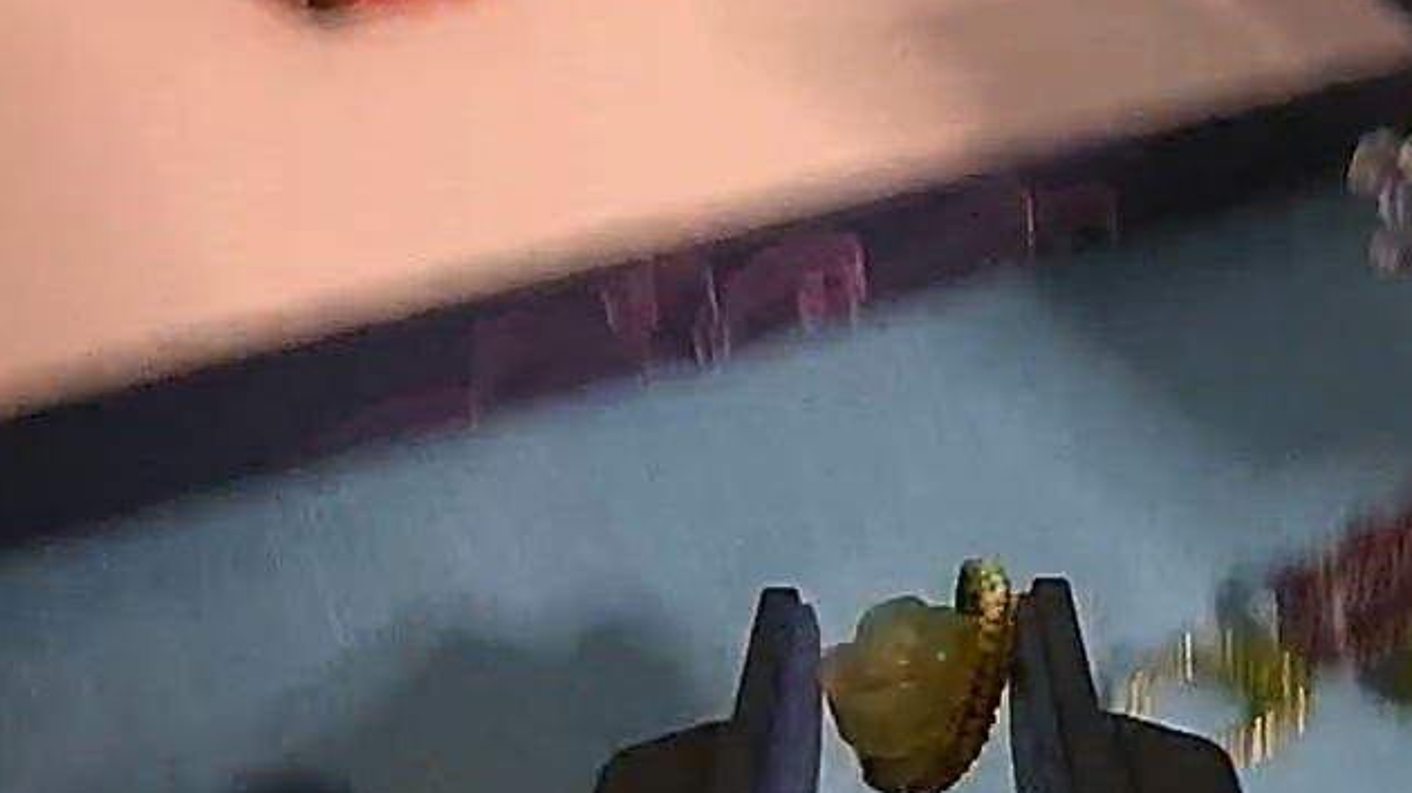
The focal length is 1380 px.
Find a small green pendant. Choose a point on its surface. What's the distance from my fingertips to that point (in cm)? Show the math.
Where the fingertips would meet: pixel (901, 634), depth ≈ 13.1 cm
Small green pendant: pixel (922, 711), depth ≈ 12.2 cm
Ahead = object depth - fingertip depth = 12.2 - 13.1 = -0.9 cm
Right of the fingertips ≈ 0.2 cm
Down from the fingertips ≈ 0.5 cm
Distance = √(ahead² + right² + down²) = √((-0.9)² + 0.2² + 0.5²) = 1.0 cm
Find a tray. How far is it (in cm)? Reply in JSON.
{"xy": [648, 267], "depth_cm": 18.3}
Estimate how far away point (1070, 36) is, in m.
0.284
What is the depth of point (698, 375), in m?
0.204
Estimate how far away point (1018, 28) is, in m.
0.283
